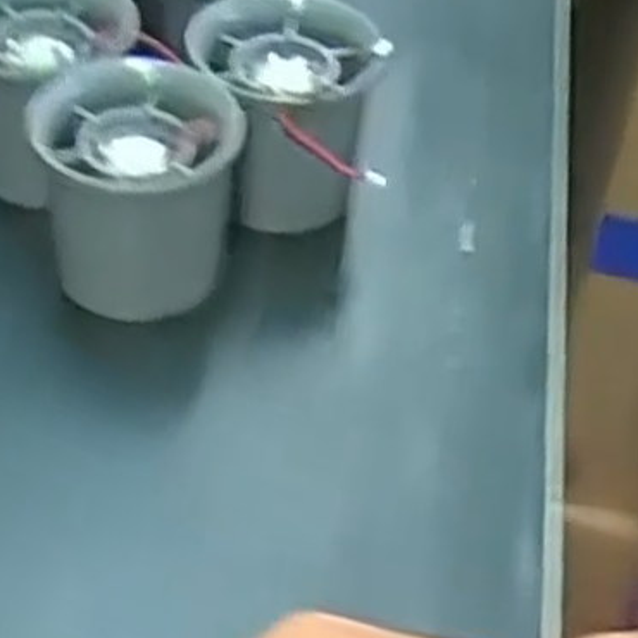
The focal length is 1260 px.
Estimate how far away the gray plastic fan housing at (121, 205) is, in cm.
35.1
